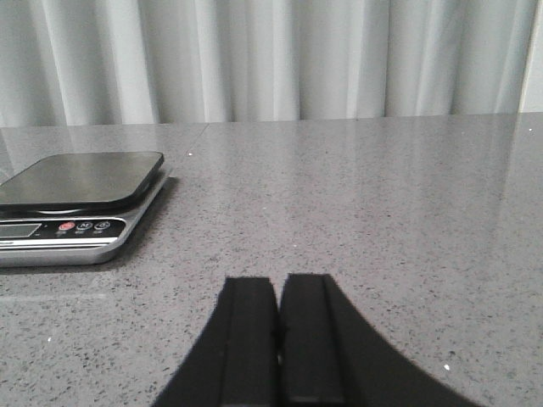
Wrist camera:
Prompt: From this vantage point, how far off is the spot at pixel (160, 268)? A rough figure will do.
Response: approximately 0.32 metres

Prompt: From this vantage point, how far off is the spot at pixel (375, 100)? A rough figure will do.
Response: approximately 0.77 metres

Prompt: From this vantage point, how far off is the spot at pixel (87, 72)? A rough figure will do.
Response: approximately 0.77 metres

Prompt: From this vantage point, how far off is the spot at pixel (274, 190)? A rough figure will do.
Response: approximately 0.46 metres

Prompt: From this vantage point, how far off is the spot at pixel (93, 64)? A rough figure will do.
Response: approximately 0.77 metres

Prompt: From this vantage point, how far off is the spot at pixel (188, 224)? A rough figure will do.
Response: approximately 0.39 metres

